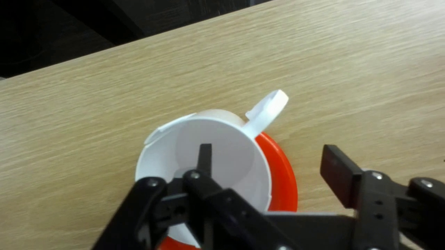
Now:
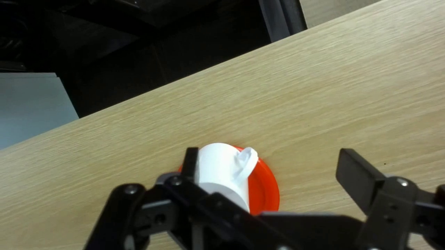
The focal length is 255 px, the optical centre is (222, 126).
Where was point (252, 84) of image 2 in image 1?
[270, 40]
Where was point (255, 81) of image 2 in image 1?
[273, 37]
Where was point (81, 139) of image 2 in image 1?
[26, 99]
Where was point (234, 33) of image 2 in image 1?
hidden
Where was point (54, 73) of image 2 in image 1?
hidden
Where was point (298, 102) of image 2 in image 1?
[328, 68]
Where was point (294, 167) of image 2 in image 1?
hidden
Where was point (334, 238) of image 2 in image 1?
on the gripper
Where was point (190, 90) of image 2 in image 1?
[187, 43]
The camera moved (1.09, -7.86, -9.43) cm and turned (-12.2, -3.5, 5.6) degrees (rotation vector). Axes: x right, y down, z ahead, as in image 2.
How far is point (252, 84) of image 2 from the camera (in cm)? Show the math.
Match in image 1: (270, 40)
Lens distortion: small
Without the rotation = (270, 40) rotated by (12.2, 3.5, -5.6) degrees = (280, -34)
Disparity in y = -34 - 84 = -118 px
Pixels from centre = -34 - 126 = -160 px
Depth = (focal length * move down - pixels from centre * move ahead) / disparity = (255 * (-7.86) - (-160) * (-9.43)) / (-118) = (-2004.3 - 1508.8) / (-118) = -3513.1 / (-118) = 29.8 cm
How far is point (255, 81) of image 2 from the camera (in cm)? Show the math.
Match in image 1: (273, 37)
Lens distortion: small
Without the rotation = (273, 37) rotated by (12.2, 3.5, -5.6) degrees = (283, -38)
Disparity in y = -38 - 81 = -119 px
Pixels from centre = -38 - 126 = -164 px
Depth = (focal length * move down - pixels from centre * move ahead) / disparity = (255 * (-7.86) - (-164) * (-9.43)) / (-119) = (-2004.3 - 1546.52) / (-119) = -3550.82 / (-119) = 29.8 cm
